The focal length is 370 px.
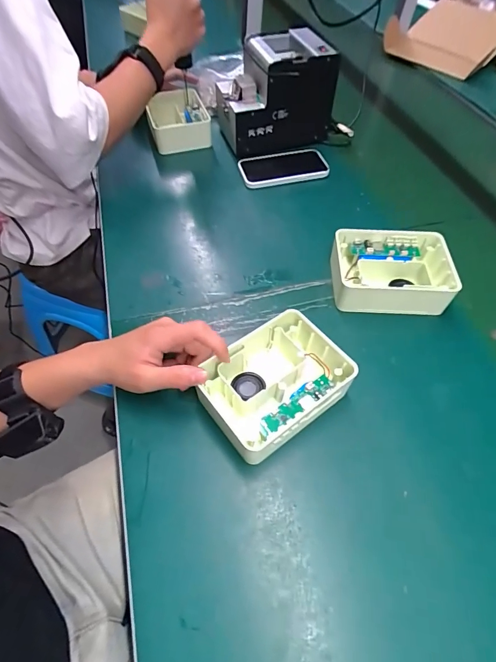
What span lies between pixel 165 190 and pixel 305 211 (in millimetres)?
274

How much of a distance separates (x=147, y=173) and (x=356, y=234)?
0.437 meters

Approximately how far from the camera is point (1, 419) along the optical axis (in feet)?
1.438

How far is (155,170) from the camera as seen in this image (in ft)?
2.325

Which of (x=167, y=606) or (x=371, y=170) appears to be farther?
(x=371, y=170)

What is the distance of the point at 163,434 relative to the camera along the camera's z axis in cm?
38.2

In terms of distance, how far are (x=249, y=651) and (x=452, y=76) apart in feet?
3.997

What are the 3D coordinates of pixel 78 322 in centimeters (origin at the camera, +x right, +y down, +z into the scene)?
(-40.4, -2.0, 89.0)

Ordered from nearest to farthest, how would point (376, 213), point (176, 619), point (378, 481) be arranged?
point (176, 619), point (378, 481), point (376, 213)

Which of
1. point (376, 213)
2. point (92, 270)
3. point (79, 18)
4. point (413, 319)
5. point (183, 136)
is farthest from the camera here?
point (79, 18)

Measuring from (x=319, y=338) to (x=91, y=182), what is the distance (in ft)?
1.739

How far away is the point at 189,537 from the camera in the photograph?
33.3cm

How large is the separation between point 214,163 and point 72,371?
465 mm

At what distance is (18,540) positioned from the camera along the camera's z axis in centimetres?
44.2

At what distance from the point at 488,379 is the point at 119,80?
2.364ft

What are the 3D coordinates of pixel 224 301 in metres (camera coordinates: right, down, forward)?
(-0.031, -0.039, 0.488)

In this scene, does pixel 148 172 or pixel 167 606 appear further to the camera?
pixel 148 172

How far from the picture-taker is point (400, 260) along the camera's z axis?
485 millimetres

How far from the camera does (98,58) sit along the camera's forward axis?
1.189 metres

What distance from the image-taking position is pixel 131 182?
73.5 cm

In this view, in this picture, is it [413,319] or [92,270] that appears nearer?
[413,319]

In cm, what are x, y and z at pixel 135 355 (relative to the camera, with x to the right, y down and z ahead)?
(-10.9, 2.4, 36.0)

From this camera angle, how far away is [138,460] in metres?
0.372
